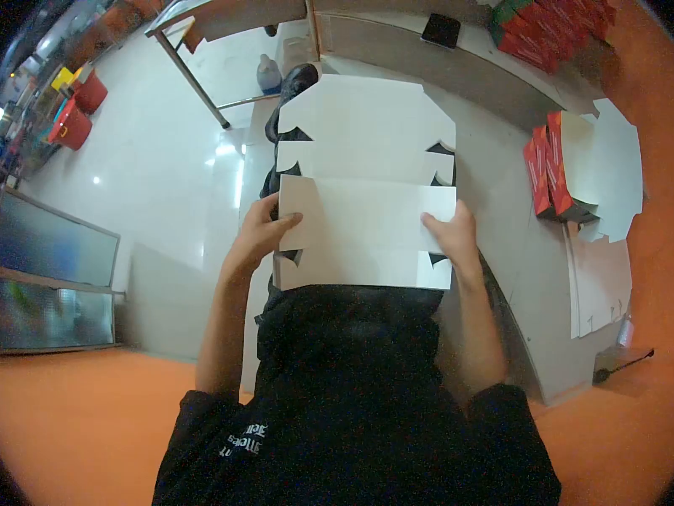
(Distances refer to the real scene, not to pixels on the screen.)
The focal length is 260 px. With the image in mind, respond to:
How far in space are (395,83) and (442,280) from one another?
34.3 centimetres

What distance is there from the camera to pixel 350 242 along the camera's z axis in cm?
39.8

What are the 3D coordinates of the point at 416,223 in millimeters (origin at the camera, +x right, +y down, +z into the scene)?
(130, -49, 406)

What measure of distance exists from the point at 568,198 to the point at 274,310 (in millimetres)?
577

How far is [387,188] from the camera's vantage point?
40.1 centimetres

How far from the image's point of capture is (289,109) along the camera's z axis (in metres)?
0.365

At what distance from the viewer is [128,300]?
1164 millimetres

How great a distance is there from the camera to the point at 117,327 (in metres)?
1.041

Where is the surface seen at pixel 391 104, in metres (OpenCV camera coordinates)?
(0.089, -0.247, 0.372)

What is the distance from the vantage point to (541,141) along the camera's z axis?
0.385 metres

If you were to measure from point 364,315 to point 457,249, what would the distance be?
175mm

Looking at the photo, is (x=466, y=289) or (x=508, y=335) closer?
(x=466, y=289)

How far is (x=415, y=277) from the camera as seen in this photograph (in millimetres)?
413

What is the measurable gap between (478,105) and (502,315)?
0.493 metres

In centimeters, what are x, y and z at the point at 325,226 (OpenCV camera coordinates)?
(-1.8, -4.1, 39.2)

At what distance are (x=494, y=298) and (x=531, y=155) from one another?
0.349 metres

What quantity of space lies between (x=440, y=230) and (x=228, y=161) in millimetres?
1191

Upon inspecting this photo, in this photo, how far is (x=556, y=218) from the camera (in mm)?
445

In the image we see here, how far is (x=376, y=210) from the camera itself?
0.402 meters
